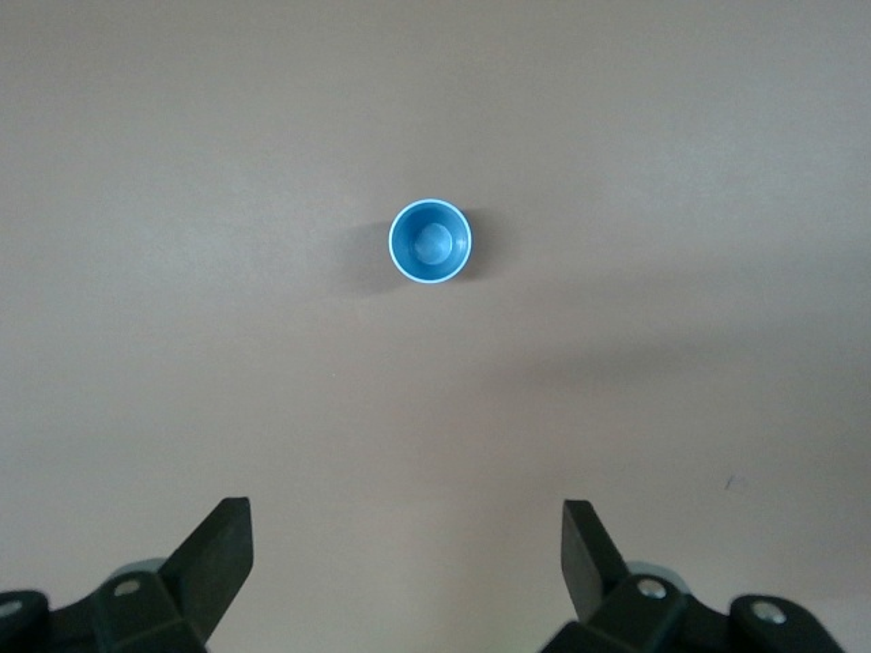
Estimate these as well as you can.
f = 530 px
The blue cup lies ahead of the gripper tips, along the gripper axis, by 42.8 centimetres.
Relative to where the jaws point in the wrist view, the blue cup is 13.5 centimetres up.
